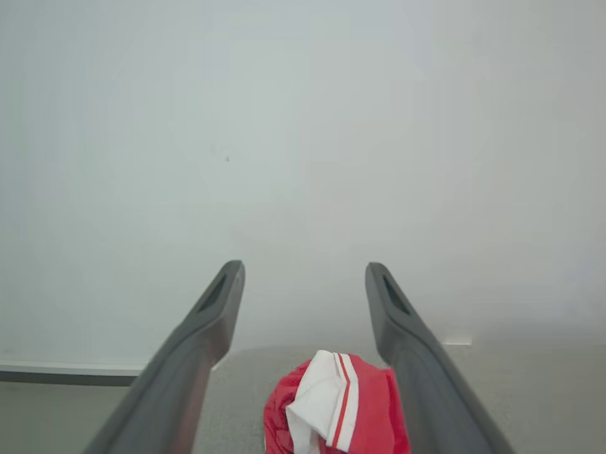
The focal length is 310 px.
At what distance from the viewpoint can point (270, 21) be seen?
1.667 feet

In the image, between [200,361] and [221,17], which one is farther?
[221,17]

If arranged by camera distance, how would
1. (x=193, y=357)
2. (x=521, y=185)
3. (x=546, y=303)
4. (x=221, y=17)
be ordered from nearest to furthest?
(x=193, y=357) < (x=221, y=17) < (x=521, y=185) < (x=546, y=303)

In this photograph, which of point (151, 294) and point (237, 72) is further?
point (151, 294)

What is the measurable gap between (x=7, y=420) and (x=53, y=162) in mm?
639

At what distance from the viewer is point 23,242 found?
2.096 ft

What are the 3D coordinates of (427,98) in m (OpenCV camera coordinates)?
(0.212, -0.223, 0.542)

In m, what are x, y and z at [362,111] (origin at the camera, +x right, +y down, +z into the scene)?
(0.100, -0.202, 0.552)

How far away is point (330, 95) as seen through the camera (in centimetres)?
54.4

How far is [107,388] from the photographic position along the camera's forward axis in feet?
2.578

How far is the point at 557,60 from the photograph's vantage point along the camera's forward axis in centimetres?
51.5

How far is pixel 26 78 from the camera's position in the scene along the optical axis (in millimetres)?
533

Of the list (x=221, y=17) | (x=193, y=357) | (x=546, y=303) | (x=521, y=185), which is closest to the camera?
(x=193, y=357)

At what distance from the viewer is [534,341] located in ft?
2.352

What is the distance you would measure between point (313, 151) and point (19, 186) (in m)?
0.577

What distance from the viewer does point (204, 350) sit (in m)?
0.074

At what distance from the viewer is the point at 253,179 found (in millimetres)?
594

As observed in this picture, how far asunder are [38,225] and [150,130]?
1.066 ft

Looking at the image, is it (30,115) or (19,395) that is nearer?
(30,115)

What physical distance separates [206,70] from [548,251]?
756 mm

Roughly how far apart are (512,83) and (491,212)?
0.760 ft

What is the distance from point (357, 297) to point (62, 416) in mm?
770

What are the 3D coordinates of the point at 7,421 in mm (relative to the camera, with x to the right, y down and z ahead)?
(-709, 465, 673)
